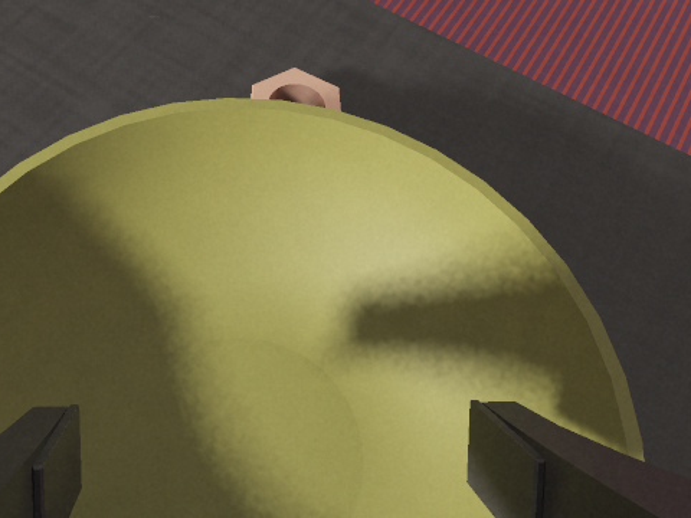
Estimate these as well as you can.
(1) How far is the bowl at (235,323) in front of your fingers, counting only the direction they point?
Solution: Something like 0.062 meters.
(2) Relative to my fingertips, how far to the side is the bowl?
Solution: I'd say 0.006 meters left.
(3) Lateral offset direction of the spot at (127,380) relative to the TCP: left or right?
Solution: The answer is left.
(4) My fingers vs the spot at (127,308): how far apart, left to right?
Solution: My estimate is 0.033 meters left.
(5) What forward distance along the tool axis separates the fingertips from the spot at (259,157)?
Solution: Roughly 0.058 meters ahead of the tips.
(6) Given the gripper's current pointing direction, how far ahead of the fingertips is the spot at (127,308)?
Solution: Something like 0.059 meters.
